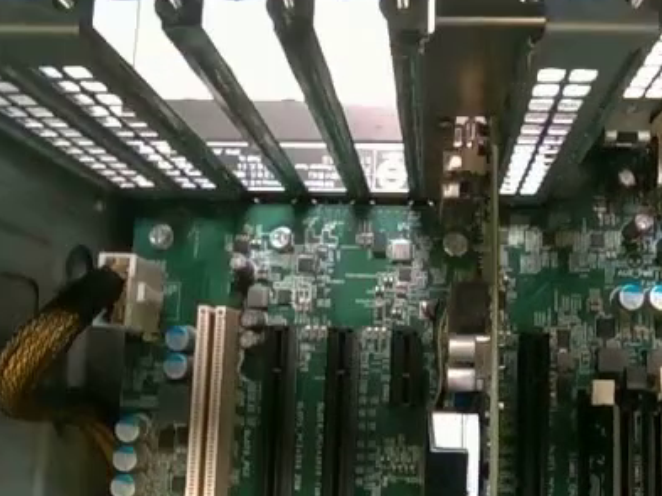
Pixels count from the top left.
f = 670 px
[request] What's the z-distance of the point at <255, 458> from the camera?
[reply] About 8.4 in.
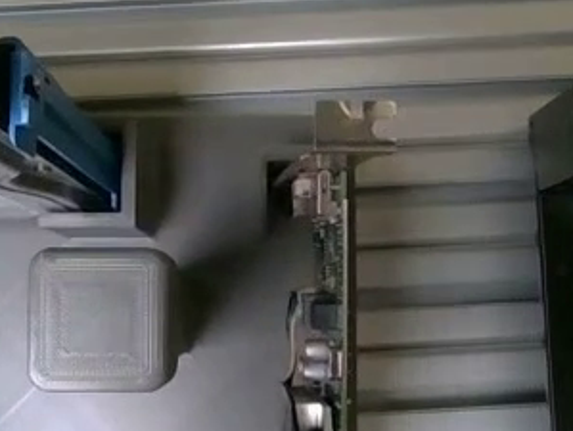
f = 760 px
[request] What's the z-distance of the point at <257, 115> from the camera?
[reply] About 11.7 in.
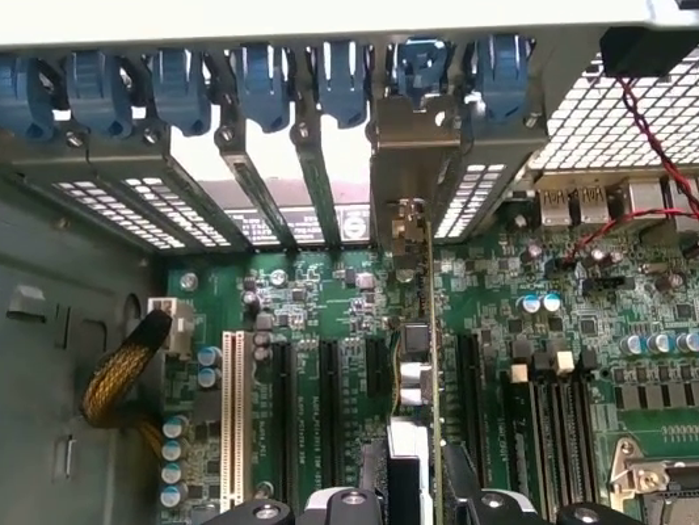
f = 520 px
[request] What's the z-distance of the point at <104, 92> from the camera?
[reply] About 5.0 in.
